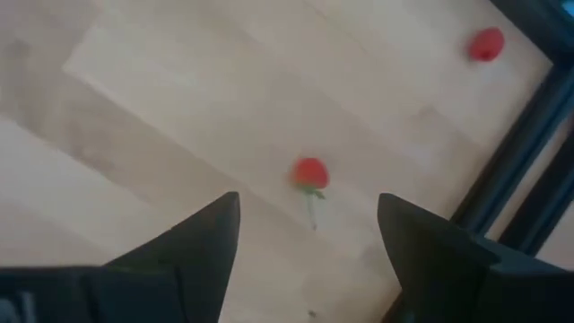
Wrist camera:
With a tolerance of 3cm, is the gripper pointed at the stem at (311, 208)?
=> no
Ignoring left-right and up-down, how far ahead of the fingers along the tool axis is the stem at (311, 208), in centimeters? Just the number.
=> 10.9
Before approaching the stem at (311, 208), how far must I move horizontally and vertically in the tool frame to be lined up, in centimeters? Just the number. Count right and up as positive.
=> 0.9, -6.1
